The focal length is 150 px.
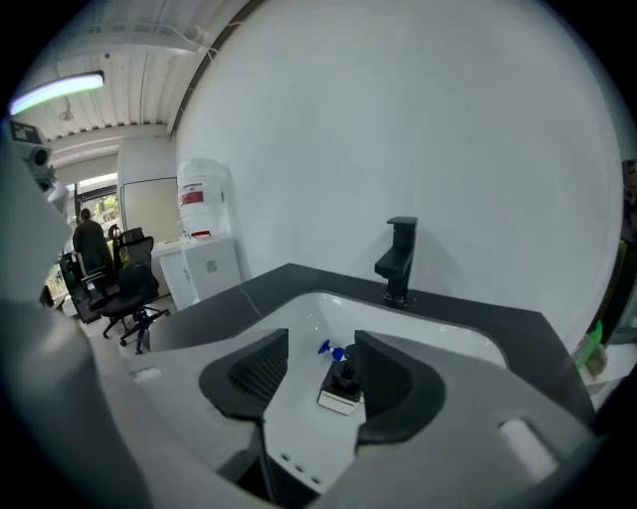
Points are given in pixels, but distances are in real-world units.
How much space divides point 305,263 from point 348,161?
36.1 cm

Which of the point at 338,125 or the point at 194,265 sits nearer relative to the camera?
the point at 338,125

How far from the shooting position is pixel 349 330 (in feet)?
1.065

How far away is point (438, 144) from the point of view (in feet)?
0.735

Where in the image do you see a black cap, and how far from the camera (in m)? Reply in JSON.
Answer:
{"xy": [340, 385], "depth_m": 0.191}

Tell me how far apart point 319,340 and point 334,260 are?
9.30 inches

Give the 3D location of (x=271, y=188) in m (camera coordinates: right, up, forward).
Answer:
(-0.185, 0.259, 0.539)

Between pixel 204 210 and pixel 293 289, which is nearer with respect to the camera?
pixel 293 289

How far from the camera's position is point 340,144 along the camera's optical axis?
34.8 cm

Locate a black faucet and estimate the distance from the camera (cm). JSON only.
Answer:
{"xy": [398, 261], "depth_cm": 20.9}

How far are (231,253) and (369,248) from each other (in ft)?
2.508

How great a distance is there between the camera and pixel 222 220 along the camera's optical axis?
2.559 ft

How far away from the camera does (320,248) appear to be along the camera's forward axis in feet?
1.590

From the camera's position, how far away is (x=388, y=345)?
78 millimetres

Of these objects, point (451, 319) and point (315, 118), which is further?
point (315, 118)

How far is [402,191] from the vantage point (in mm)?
304

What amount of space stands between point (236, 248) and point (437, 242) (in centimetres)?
92.7

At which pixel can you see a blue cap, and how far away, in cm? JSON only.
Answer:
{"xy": [330, 351], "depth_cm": 32.0}

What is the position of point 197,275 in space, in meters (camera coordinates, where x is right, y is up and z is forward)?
(-0.635, -0.109, 0.656)

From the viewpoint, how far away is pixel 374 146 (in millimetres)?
304
